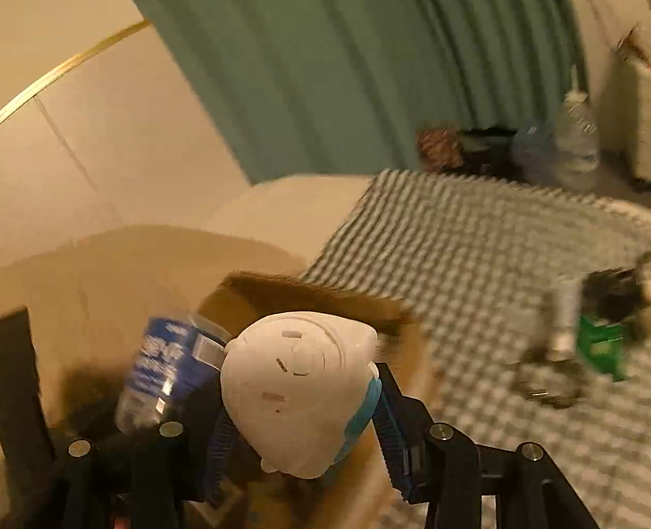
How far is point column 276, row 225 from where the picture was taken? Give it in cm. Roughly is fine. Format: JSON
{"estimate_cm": 62}

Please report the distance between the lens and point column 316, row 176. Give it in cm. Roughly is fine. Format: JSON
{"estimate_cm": 71}

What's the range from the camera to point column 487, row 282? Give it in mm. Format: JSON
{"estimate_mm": 343}

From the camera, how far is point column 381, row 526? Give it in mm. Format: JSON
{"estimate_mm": 204}

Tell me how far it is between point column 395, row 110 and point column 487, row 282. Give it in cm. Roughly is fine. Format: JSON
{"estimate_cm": 114}

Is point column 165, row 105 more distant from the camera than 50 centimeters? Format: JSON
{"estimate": true}

